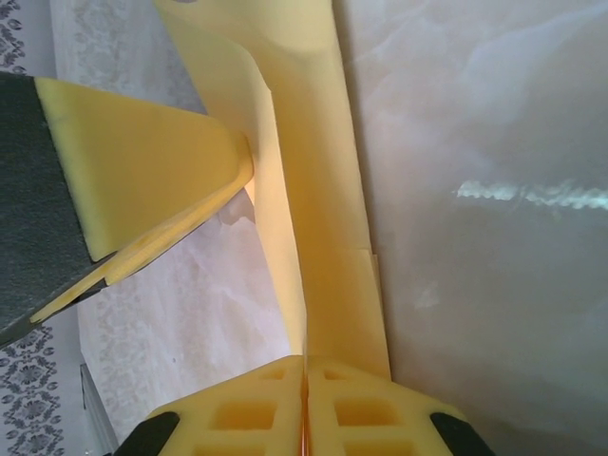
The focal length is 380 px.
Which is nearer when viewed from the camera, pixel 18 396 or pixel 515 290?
pixel 515 290

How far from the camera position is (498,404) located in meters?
0.068

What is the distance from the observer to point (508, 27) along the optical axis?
0.202ft

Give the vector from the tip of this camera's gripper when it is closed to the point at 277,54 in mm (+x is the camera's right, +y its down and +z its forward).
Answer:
(-7, -81, 2)

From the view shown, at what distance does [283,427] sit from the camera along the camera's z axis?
0.060m

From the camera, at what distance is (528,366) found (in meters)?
0.064

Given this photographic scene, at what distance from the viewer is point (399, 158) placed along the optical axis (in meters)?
0.081

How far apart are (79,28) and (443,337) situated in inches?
16.06

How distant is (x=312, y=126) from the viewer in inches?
3.59

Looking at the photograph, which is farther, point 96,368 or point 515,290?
point 96,368

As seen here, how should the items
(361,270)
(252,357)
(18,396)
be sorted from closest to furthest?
(361,270)
(252,357)
(18,396)

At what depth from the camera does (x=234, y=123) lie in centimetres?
11.4

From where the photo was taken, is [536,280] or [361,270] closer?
[536,280]

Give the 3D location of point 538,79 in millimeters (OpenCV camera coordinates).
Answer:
(37, -24, 59)

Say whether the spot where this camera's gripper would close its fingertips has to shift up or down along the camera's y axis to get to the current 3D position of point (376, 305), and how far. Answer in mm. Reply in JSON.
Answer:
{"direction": "up", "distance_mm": 19}

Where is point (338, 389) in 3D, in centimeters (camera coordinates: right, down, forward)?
(0.7, 3.0, 7.1)

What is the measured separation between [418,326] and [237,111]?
0.252 ft

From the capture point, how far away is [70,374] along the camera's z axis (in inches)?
21.87

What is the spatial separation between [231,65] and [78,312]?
54.5cm

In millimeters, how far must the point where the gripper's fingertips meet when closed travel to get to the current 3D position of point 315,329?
11

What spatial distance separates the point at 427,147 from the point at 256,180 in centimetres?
5.2

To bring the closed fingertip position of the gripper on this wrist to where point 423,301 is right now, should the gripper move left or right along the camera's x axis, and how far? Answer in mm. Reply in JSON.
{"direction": "right", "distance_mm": 25}

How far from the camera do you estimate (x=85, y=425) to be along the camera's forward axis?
1.898ft

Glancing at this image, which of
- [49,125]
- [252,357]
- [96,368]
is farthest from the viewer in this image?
[96,368]

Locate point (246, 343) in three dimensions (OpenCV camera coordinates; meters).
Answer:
(-0.022, 0.042, 0.141)

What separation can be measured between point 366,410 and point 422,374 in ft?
0.058

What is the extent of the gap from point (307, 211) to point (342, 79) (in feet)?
0.106
